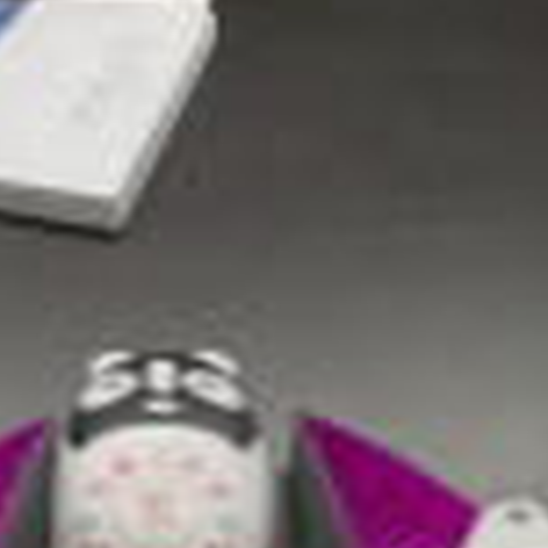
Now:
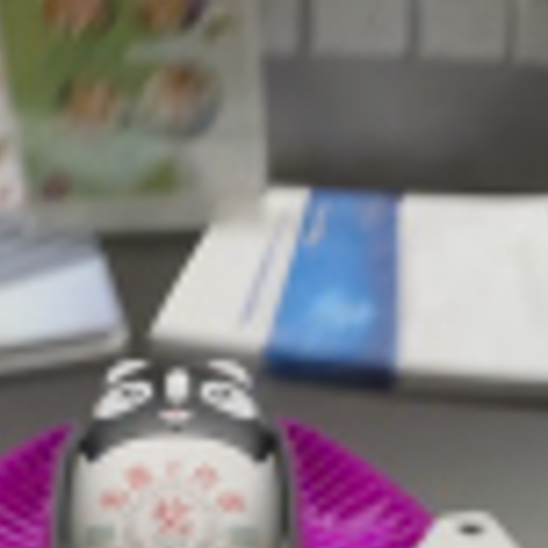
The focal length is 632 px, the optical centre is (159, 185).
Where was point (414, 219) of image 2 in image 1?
[29, 16]
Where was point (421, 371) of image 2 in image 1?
out of view
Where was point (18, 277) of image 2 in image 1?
out of view
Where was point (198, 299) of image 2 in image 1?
out of view
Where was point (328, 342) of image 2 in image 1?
out of view
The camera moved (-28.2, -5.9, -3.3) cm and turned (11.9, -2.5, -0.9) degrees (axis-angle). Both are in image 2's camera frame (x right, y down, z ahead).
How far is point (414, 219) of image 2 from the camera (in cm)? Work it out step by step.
Match in image 1: (29, 16)
Lens distortion: too large to triangulate
Depth ≈ 49.3 cm
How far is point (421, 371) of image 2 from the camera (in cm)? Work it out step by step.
Match in image 1: out of view, so can't triangulate
Depth ≈ 34.0 cm
